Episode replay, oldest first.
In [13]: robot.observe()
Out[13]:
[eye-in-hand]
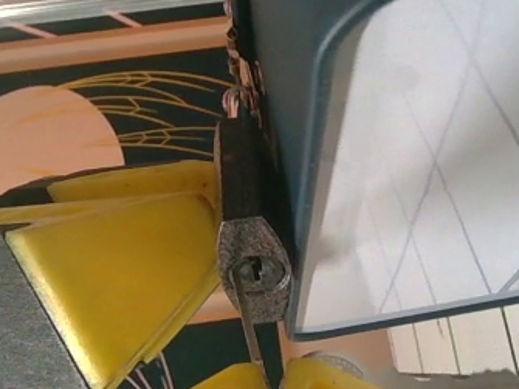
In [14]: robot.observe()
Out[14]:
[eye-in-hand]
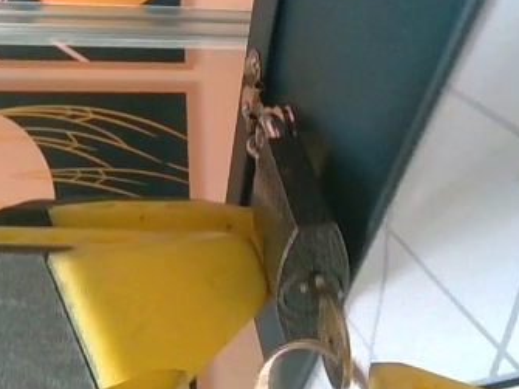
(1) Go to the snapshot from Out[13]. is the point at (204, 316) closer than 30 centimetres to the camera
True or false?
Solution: False
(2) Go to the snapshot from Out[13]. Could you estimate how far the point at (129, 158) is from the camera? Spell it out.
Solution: Seventy-six centimetres
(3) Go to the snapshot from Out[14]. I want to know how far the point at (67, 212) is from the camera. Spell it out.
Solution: Sixteen centimetres
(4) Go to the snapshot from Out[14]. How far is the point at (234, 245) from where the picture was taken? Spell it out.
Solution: Thirteen centimetres
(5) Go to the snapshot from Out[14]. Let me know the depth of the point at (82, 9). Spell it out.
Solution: Seventy-nine centimetres
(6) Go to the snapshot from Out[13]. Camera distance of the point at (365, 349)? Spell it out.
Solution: Sixty-six centimetres
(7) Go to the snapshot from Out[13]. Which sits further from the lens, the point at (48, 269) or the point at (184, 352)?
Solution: The point at (184, 352)
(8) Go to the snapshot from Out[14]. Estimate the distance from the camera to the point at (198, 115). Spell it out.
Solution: Eighty centimetres
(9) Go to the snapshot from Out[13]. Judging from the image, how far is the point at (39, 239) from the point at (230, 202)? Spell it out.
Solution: Four centimetres
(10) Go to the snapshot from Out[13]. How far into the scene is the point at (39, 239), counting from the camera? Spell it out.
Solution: Eleven centimetres
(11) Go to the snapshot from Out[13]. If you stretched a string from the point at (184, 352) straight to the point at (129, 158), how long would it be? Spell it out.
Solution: Twenty-four centimetres
